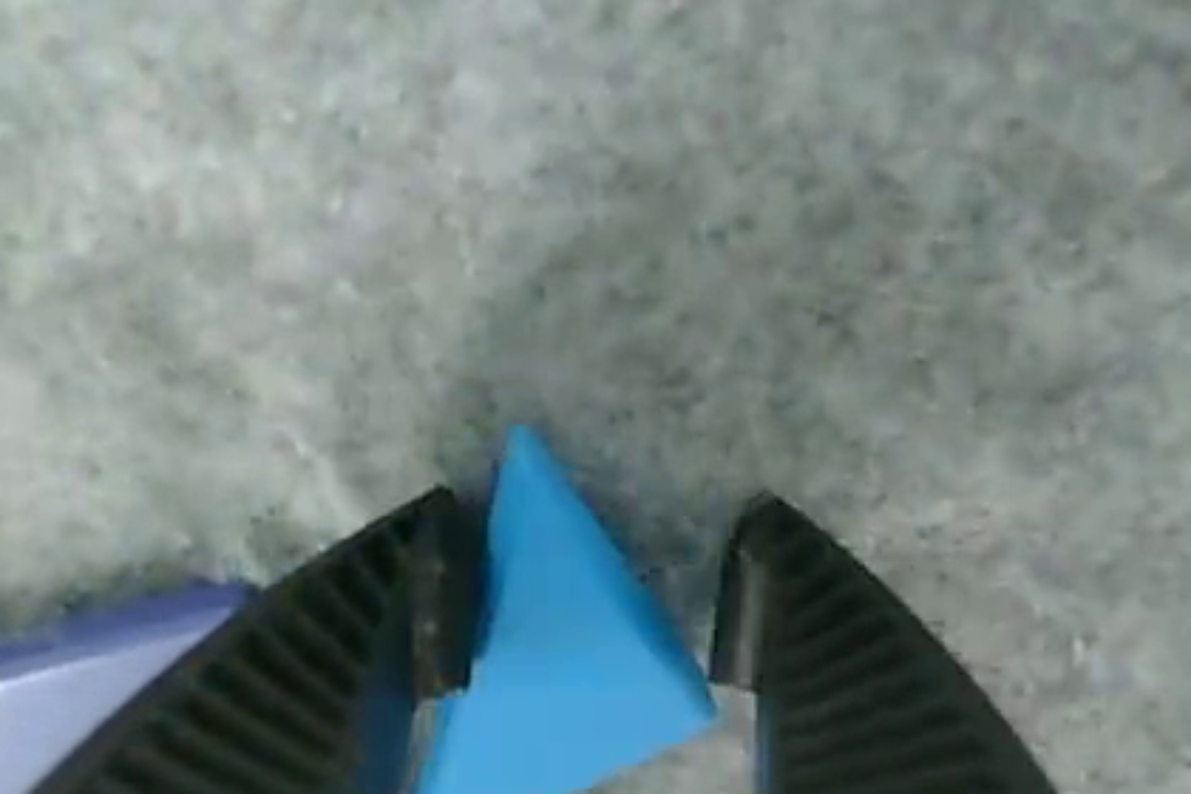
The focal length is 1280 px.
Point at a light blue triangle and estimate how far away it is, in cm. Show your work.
Position in the image: (588, 681)
Opposite edges: (481, 650), (712, 710)
Size in pixels = sqrt((712 - 481)**2 + (710 - 650)**2) = 239 px
Physical size ~ 2.2 cm
Distance = focal length * physical size / size in pixels = 1280 * 2.2 / 239 = 11.8 cm
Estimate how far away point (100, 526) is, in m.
0.116
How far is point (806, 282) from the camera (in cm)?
10.3
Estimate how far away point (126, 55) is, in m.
0.097
